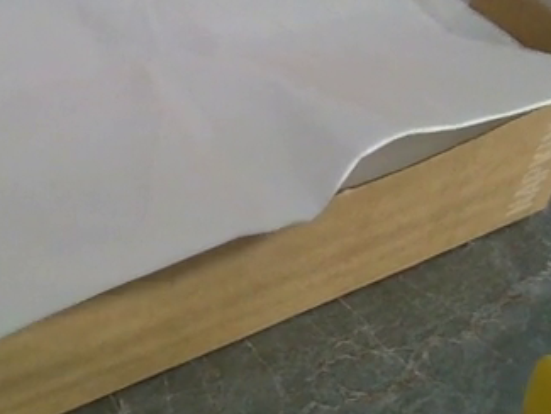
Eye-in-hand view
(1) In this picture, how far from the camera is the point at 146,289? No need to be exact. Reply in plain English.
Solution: The camera sees the point at 146,289 at a depth of 147 mm.
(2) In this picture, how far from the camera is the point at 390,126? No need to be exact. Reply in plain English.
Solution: The camera sees the point at 390,126 at a depth of 159 mm.
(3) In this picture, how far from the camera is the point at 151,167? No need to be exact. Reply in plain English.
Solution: The camera sees the point at 151,167 at a depth of 162 mm.
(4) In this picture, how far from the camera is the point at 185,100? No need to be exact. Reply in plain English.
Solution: The camera sees the point at 185,100 at a depth of 184 mm.
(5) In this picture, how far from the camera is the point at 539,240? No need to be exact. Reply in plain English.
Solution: The camera sees the point at 539,240 at a depth of 229 mm.
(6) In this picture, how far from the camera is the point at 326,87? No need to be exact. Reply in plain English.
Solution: The camera sees the point at 326,87 at a depth of 186 mm.
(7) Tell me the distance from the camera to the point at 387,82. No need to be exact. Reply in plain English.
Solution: Relative to the camera, the point at 387,82 sits at a depth of 190 mm.
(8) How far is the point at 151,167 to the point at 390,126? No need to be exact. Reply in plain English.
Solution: A string stretched from the point at 151,167 to the point at 390,126 would measure 58 mm.
